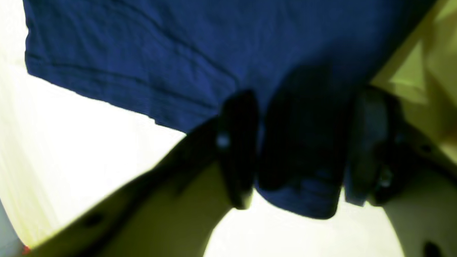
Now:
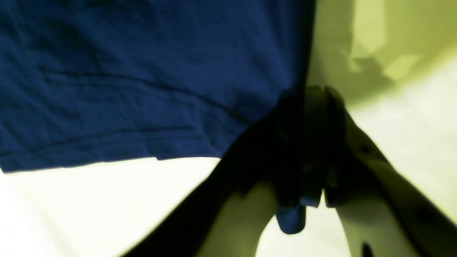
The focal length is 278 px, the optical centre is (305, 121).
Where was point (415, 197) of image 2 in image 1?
on the gripper
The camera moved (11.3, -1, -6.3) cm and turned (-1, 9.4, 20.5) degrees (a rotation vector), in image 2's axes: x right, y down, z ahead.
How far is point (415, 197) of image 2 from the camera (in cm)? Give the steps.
In image 1: it moves with the camera, so can't triangulate
Estimated depth ~ 6.7 cm
